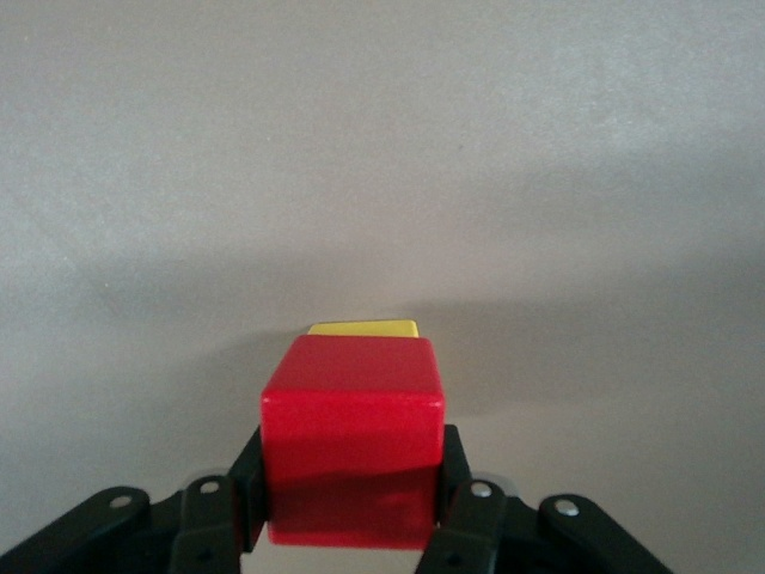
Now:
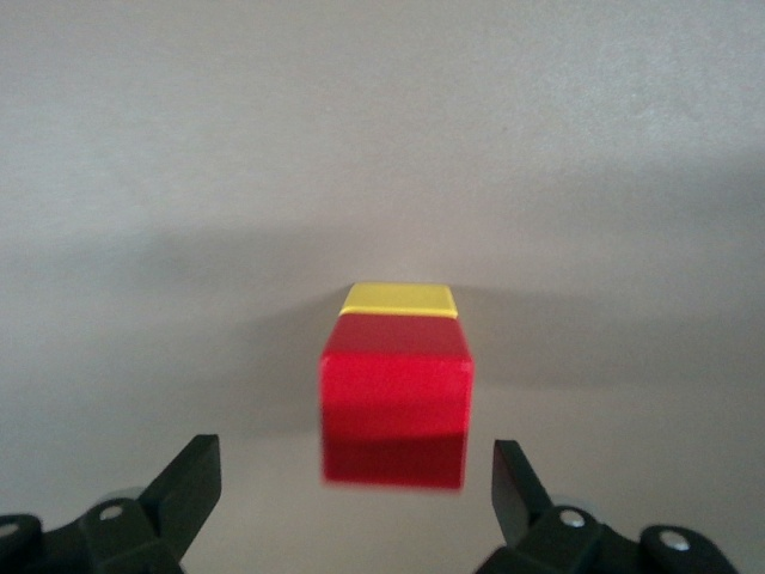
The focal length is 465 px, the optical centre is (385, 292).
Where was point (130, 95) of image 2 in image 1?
[49, 137]
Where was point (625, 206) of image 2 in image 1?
[597, 220]
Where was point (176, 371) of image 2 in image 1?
[125, 435]
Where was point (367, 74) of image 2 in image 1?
[307, 99]
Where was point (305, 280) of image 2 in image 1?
[259, 325]
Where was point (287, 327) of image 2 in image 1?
[244, 377]
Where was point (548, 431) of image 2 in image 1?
[537, 466]
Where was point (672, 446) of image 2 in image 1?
[670, 471]
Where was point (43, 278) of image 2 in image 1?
out of view
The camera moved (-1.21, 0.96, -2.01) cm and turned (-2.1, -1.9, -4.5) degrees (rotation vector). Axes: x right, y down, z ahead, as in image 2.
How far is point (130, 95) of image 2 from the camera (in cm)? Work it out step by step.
In image 1: (49, 137)
Lens distortion: small
Without the rotation = (49, 137) rotated by (2.1, 1.9, 4.5) degrees = (81, 96)
Shift in x = 81 - 130 = -49 px
Pixels from centre = 81 - 385 = -304 px
Depth = (focal length · move right - pixels from centre · move ahead) / shift = (465 · (-1.21) - (-304) · (-2.01)) / (-49) = (-562.65 - 611.04) / (-49) = -1173.69 / (-49) = 24.0 cm
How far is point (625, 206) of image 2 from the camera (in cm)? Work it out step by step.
In image 1: (597, 220)
Lens distortion: small
Without the rotation = (597, 220) rotated by (2.1, 1.9, 4.5) degrees = (623, 219)
Shift in y = 219 - 206 = 13 px
Pixels from centre = 219 - 292 = -73 px
Depth = (focal length · move down - pixels from centre · move ahead) / shift = (465 · 0.96 - (-73) · (-2.01)) / 13 = (446.4 - 146.73) / 13 = 299.67 / 13 = 23.1 cm
